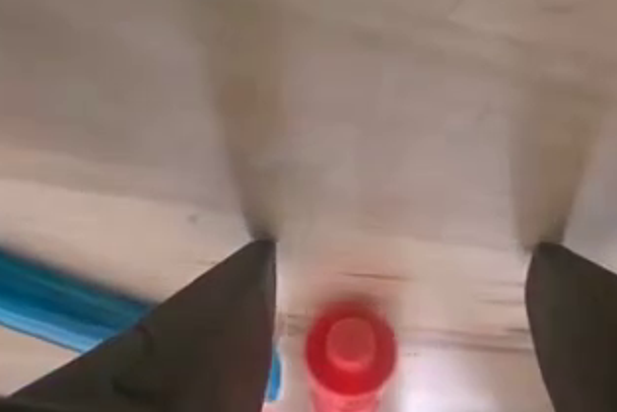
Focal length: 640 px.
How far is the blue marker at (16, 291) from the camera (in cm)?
11.1
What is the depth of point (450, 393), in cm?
17.1
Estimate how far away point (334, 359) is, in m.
0.124
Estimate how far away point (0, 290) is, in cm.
11.2
